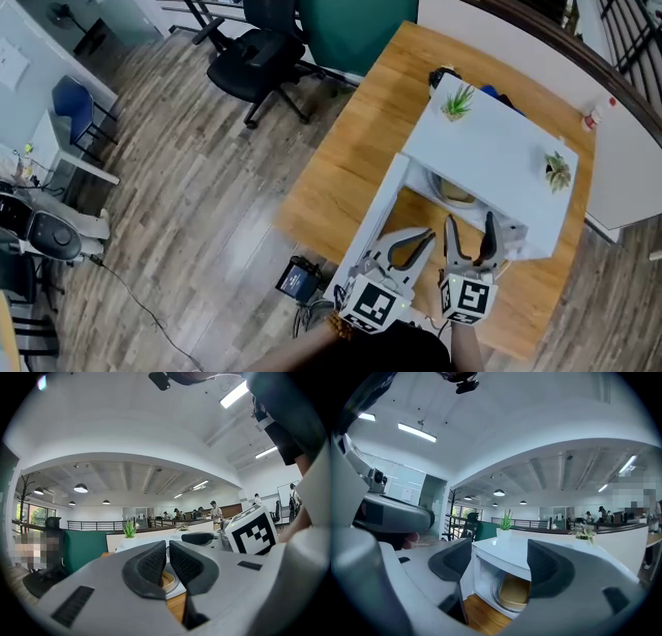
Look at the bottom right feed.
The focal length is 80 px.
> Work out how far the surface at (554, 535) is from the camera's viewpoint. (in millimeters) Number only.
577
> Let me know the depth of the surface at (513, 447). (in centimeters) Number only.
124.8
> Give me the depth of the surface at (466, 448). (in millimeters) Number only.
2583
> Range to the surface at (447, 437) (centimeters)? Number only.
202.3
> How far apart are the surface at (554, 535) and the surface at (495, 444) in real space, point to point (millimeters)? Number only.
2078
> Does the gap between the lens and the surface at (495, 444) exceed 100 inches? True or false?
False.
